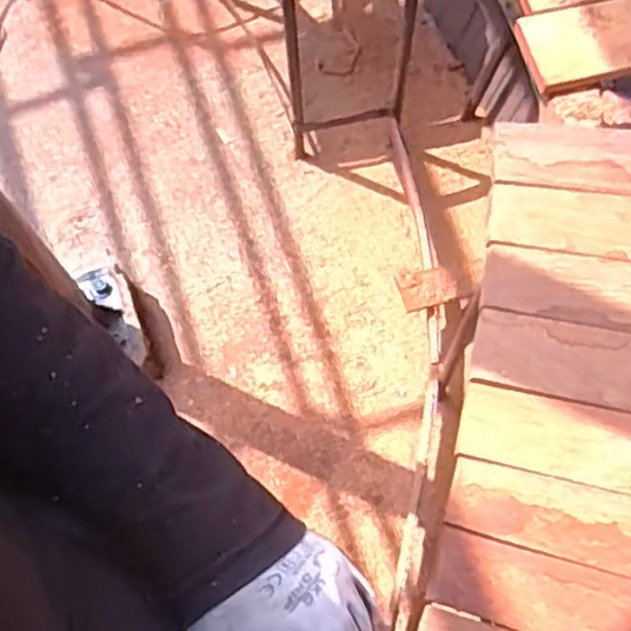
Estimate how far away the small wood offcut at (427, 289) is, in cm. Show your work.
Edges: (400, 295), (456, 280)
True span ~ 10.0 cm
Span in pixels = sqrt((456 - 400)**2 + (295 - 280)**2) = 58 px
Focal length ~ 750 px
Depth = focal length * true span / span in pixels = 750 * 10.0 / 58 = 129.3 cm
